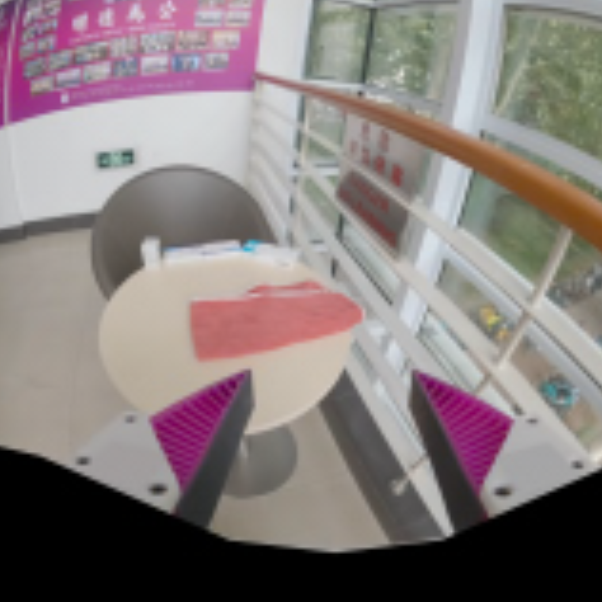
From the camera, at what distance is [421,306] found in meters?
2.197

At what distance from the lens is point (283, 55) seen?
6.621 feet

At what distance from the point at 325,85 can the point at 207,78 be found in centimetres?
99.8

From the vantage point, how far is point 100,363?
58.02 inches

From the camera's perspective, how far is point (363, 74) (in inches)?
93.81

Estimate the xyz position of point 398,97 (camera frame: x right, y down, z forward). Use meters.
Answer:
(0.717, -1.529, 2.106)

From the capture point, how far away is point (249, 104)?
222.0 centimetres

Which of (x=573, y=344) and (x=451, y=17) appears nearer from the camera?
(x=573, y=344)

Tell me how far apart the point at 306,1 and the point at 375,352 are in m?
2.490

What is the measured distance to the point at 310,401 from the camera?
604 millimetres

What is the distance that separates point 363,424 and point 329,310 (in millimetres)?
766

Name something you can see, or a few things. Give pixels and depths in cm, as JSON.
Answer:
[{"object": "pink-red towel", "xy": [272, 321], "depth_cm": 71.7}, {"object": "small round white table", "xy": [169, 348], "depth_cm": 66.2}, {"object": "grey chair", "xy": [169, 219], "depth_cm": 140.7}, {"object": "wooden handrail", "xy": [539, 180], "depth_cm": 35.5}]

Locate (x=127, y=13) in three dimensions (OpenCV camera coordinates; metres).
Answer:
(-1.337, -1.915, 1.399)

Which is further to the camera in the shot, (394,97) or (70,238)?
(70,238)

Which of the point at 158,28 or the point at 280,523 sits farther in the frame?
the point at 158,28

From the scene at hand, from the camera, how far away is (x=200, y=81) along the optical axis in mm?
1984

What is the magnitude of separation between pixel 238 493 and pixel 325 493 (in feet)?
1.137

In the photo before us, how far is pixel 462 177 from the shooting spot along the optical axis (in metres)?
1.688
